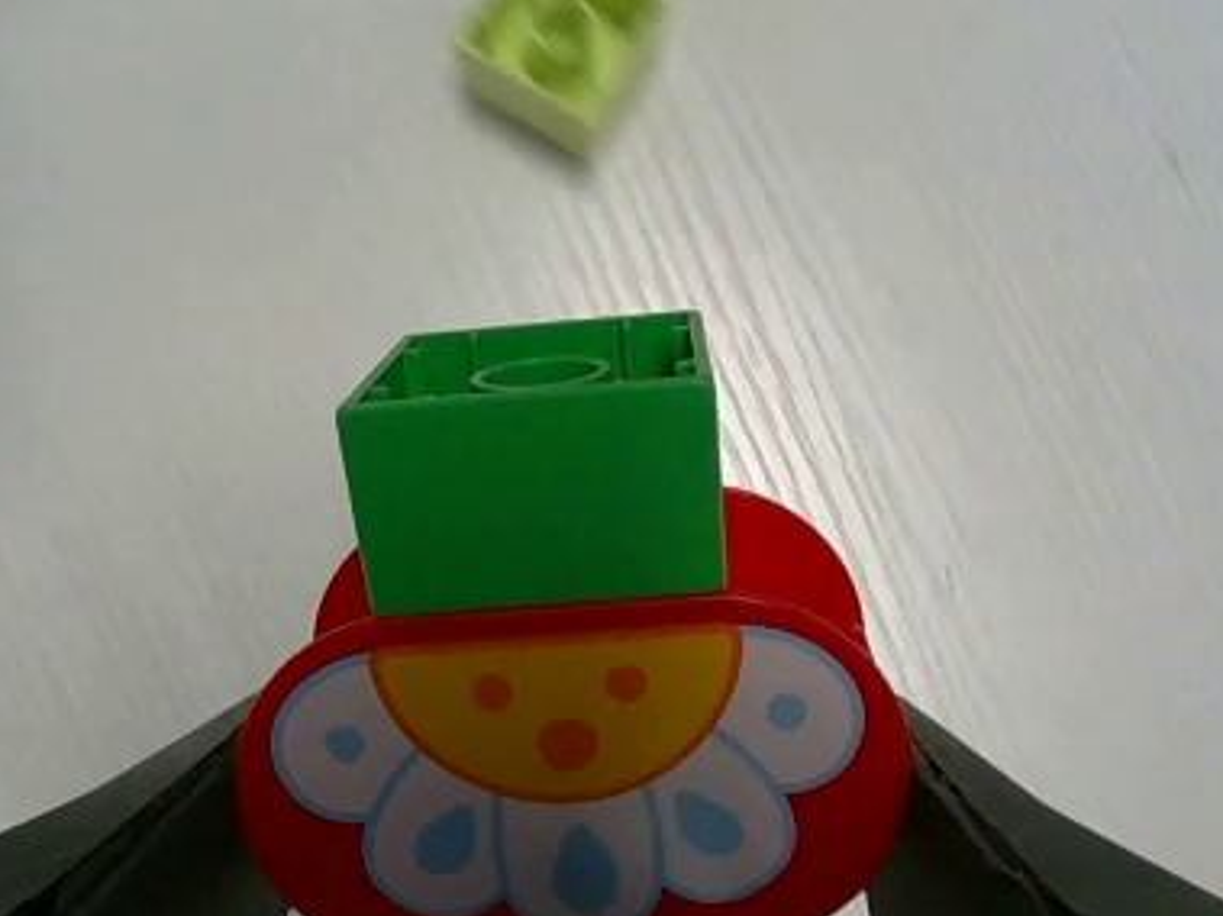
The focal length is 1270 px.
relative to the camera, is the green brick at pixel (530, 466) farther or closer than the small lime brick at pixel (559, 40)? Closer.
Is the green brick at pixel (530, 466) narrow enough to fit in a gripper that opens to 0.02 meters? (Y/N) N.
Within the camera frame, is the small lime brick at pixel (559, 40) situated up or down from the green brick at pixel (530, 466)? Up.
